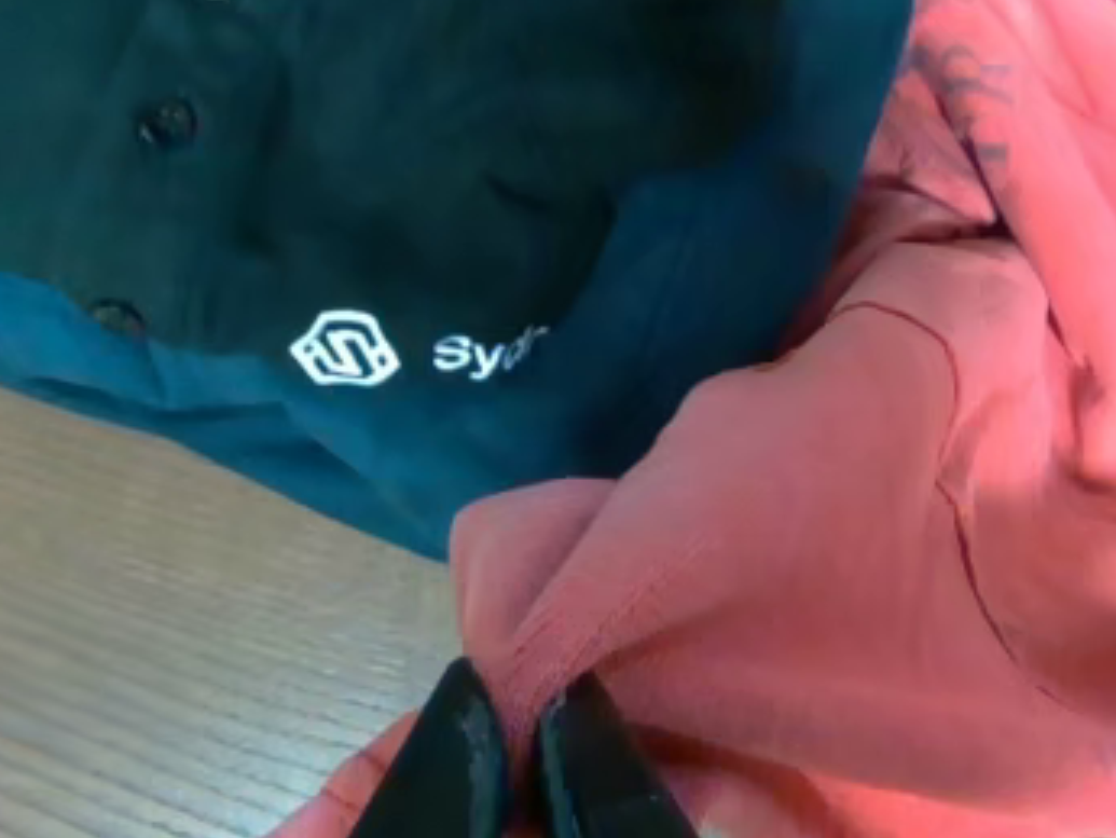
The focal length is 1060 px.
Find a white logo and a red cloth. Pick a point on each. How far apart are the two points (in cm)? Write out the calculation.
White logo: at (344, 354), depth: about 23.4 cm
Red cloth: at (1049, 574), depth: about 26.5 cm
Difference in the image plane: about 18.2 cm
Depth difference = 26.5 - 23.4 = 3.1 cm
Straight-line distance = sqrt(difference in the image plane^2 + depth difference^2) = sqrt(18.2^2 + 3.1^2) = 18.5 cm
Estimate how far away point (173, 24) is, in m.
0.229
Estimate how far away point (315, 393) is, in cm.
24.1
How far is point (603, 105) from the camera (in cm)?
23.8
